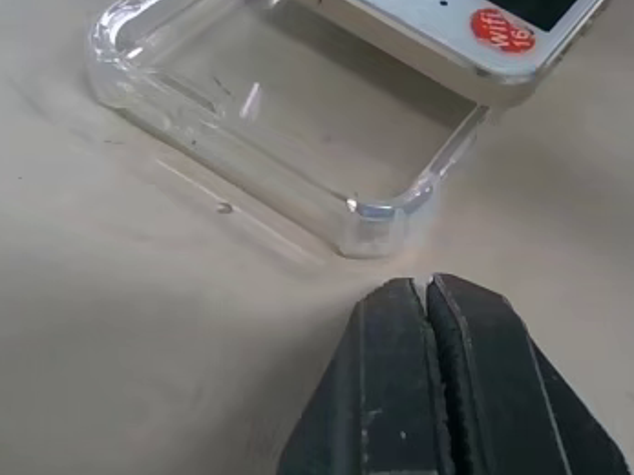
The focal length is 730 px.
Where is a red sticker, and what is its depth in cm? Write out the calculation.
Location: (492, 26)
Edges: (471, 16), (532, 46)
Apparent size = √((532 − 471)² + (46 − 16)²) = 68 px
Physical size ≈ 1.1 cm
Depth = focal length × physical size / apparent size = 730 × 1.1 / 68 = 11.8 cm
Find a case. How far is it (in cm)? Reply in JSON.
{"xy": [309, 117], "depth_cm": 11.8}
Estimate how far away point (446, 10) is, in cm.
11.4
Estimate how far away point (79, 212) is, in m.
0.101
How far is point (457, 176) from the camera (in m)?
0.117
